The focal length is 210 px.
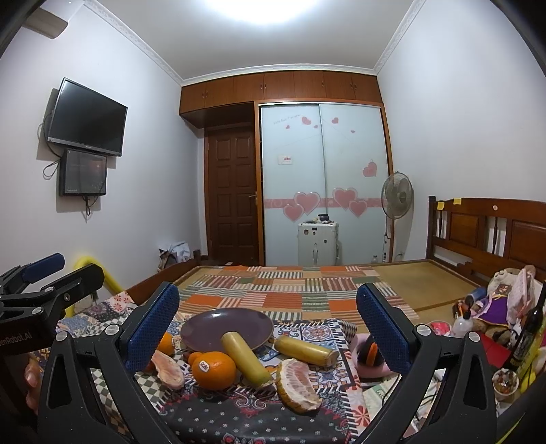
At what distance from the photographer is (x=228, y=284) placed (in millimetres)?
1203

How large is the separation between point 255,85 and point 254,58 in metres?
0.362

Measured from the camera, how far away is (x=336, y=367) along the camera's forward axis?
28.1 cm

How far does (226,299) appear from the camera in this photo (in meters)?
0.986

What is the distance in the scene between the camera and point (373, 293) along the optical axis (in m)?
0.095

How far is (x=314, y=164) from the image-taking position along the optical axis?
2.244m

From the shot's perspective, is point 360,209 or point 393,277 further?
point 360,209

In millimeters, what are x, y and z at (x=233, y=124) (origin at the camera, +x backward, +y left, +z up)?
(-2870, 573, 1445)

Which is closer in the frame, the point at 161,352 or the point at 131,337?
the point at 131,337

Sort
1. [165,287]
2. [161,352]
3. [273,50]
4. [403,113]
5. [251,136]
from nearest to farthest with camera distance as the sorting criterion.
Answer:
[165,287] → [161,352] → [403,113] → [273,50] → [251,136]

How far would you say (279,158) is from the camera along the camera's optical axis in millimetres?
2287

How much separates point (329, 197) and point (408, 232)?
943 millimetres

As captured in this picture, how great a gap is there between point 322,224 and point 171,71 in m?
2.509

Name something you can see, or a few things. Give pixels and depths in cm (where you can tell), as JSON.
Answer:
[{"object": "empty purple plate", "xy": [227, 329]}, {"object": "headset", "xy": [369, 354], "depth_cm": 40.2}]

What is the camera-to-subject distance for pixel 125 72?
117.2 centimetres

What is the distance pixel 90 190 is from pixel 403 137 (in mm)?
2737

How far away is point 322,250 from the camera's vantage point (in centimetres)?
190.7

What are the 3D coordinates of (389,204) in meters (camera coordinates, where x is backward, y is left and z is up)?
(-1.668, -1.036, 0.157)
